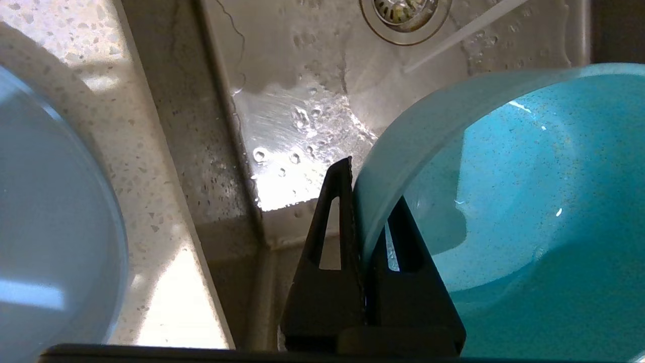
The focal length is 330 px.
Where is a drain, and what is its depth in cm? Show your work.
Pixel: (404, 20)
Edges: (367, 22), (443, 22)
Apparent span = 443 − 367 = 76 px
Real span ≈ 9.6 cm
Depth = focal length × real span ÷ apparent span = 330 × 9.6 ÷ 76 = 41.7 cm
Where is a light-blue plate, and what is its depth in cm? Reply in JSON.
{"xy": [63, 246], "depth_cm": 16.2}
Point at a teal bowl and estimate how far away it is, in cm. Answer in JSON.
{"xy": [511, 153], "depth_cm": 13.3}
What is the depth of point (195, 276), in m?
0.19
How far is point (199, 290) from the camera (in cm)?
19.5
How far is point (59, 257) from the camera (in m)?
0.16
